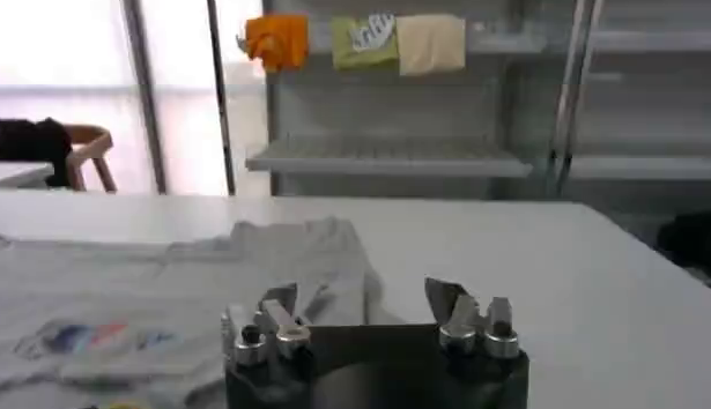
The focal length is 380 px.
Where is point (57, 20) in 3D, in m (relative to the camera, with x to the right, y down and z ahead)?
(-1.401, -0.864, 1.794)

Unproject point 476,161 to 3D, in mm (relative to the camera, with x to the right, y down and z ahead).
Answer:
(387, -137, 1224)

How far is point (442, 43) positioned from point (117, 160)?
5.772ft

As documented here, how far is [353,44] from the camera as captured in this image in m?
1.11

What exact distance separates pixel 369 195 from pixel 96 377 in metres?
1.34

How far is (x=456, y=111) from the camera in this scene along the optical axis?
1498 millimetres

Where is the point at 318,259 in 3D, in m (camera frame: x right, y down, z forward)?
(-0.046, 0.068, 0.473)

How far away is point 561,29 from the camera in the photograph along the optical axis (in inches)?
40.05

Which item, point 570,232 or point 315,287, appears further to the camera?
point 570,232

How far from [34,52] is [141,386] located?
2286mm

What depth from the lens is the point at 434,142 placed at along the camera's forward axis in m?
1.45

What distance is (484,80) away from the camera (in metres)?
1.46

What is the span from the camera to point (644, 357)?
0.31m

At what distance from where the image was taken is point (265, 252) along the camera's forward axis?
495mm

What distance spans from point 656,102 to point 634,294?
138.1 cm

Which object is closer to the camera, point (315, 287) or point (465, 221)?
point (315, 287)

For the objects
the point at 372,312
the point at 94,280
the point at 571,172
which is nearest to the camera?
the point at 372,312

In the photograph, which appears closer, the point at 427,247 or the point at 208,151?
the point at 427,247

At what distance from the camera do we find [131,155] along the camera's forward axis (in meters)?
1.97

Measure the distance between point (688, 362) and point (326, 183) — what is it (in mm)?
1361

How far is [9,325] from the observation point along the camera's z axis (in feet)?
1.15

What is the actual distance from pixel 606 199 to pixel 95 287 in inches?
66.04

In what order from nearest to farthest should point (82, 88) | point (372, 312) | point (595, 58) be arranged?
point (372, 312) → point (595, 58) → point (82, 88)
